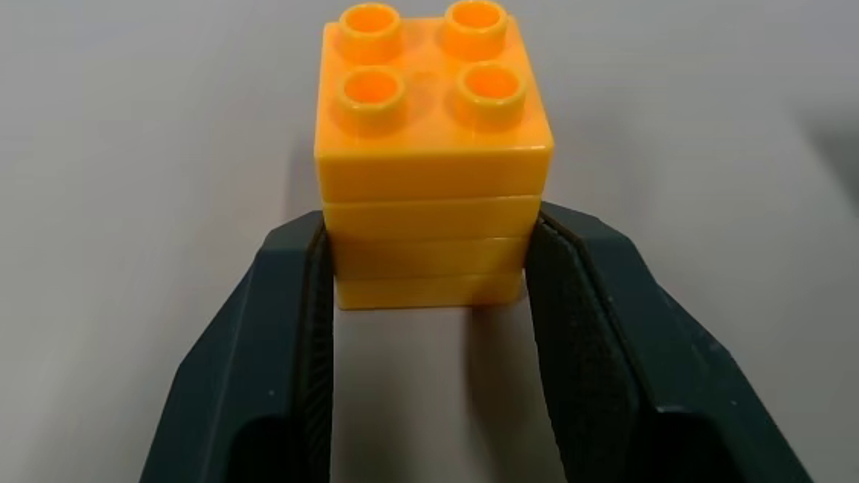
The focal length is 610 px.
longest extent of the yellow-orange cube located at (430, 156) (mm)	47
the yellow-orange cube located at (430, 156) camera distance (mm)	78
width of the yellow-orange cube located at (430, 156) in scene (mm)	31
